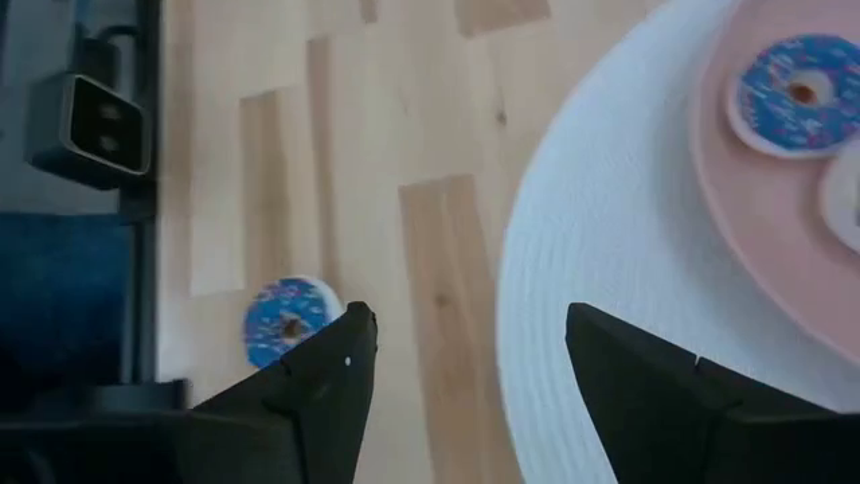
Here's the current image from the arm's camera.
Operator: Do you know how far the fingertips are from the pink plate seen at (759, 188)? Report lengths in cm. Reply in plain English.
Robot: The distance from the fingertips to the pink plate seen at (759, 188) is 14 cm.
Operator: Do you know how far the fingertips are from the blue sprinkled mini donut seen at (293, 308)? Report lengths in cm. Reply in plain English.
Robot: The distance from the fingertips to the blue sprinkled mini donut seen at (293, 308) is 11 cm.
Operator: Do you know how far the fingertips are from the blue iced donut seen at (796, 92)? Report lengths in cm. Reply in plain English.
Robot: The distance from the fingertips to the blue iced donut seen at (796, 92) is 16 cm.
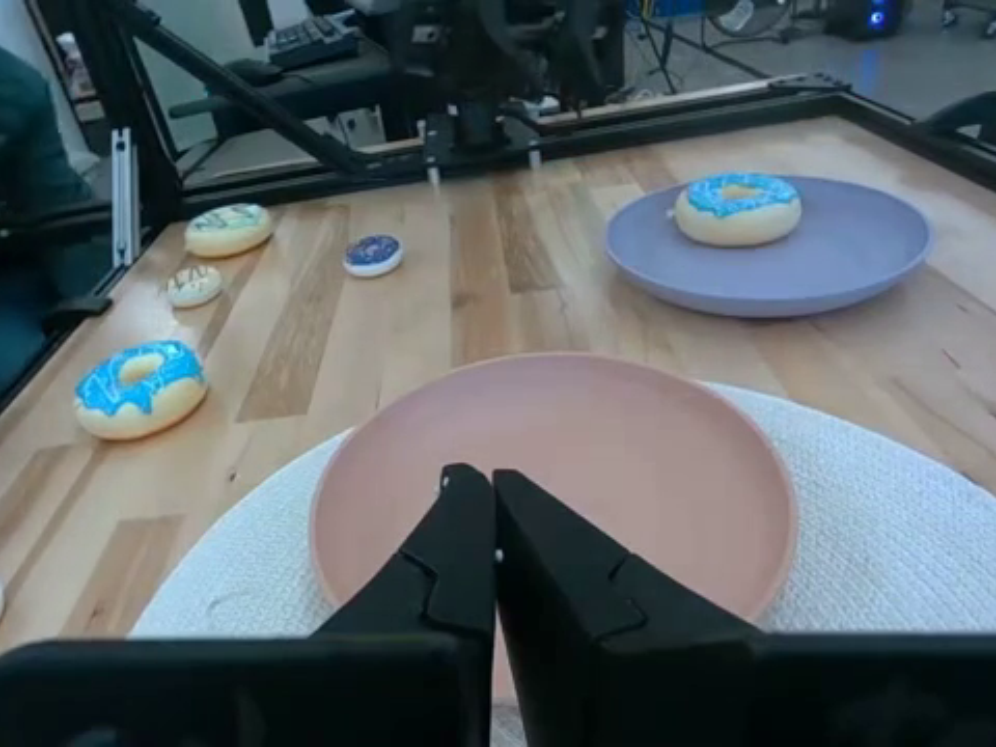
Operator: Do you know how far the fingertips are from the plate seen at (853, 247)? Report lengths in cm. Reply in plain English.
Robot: The distance from the fingertips to the plate seen at (853, 247) is 44 cm.
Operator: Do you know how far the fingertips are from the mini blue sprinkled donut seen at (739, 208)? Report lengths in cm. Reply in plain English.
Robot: The distance from the fingertips to the mini blue sprinkled donut seen at (739, 208) is 43 cm.
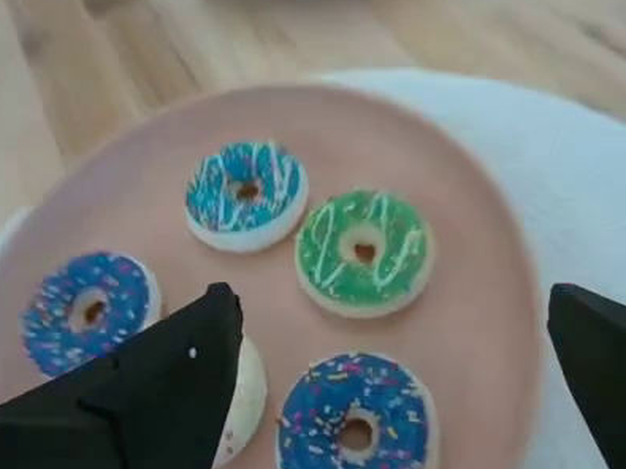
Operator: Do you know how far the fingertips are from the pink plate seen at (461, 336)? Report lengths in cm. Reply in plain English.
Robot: The distance from the fingertips to the pink plate seen at (461, 336) is 8 cm.
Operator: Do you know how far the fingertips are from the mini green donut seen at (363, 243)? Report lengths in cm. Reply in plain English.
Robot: The distance from the fingertips to the mini green donut seen at (363, 243) is 8 cm.
